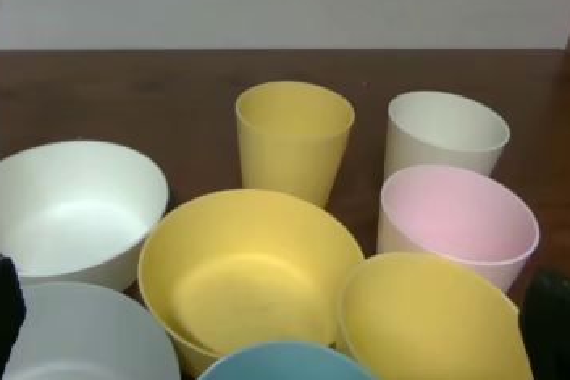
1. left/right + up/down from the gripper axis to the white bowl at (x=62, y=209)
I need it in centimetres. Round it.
left by 14, down by 14
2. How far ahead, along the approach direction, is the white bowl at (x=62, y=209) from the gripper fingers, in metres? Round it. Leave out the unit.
0.22
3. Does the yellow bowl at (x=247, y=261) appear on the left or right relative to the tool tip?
left
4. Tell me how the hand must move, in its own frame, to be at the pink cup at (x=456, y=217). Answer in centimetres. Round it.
right by 11, down by 11, forward by 18
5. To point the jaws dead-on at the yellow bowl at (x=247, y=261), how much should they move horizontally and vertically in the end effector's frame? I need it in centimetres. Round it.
left by 1, down by 15
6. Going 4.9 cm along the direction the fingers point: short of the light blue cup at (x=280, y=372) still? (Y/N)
Y
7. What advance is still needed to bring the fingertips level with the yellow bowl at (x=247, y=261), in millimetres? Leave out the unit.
192
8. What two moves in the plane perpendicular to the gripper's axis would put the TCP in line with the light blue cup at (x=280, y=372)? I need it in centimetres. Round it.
right by 1, down by 10
